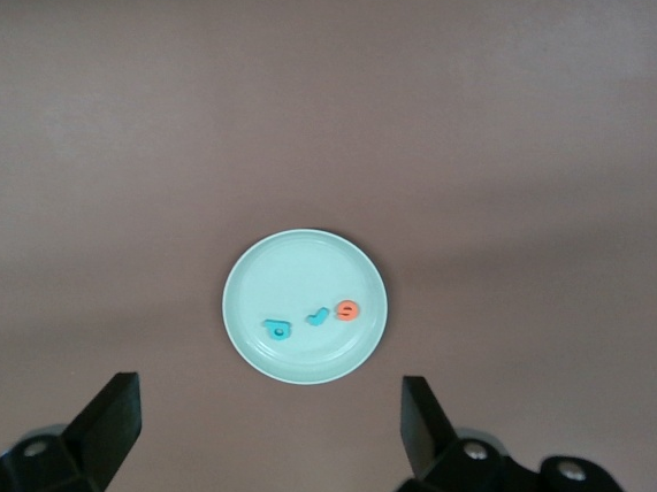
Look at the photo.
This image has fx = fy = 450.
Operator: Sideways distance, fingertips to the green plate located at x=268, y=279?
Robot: Left by 3.0 cm.
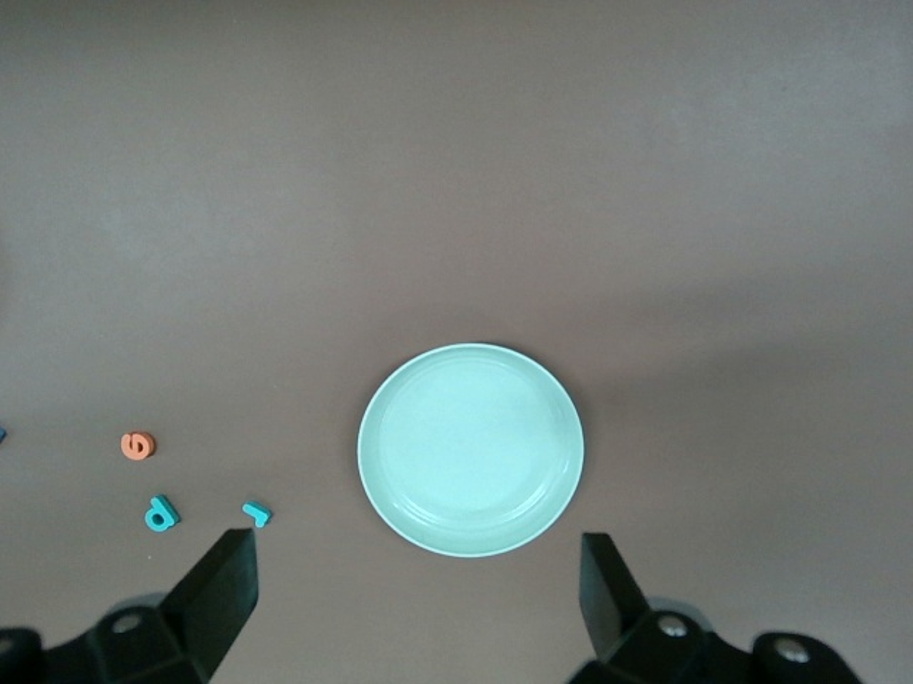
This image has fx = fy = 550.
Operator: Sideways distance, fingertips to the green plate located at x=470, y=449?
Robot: Right by 2.3 cm.
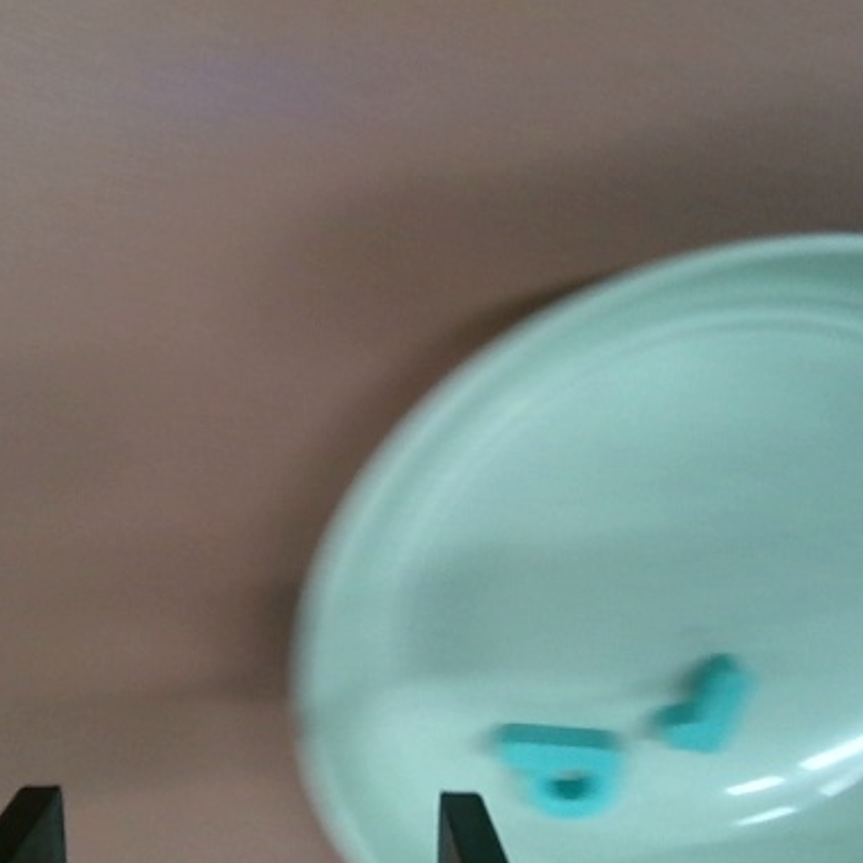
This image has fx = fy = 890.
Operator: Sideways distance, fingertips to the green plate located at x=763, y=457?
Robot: Right by 11.2 cm.
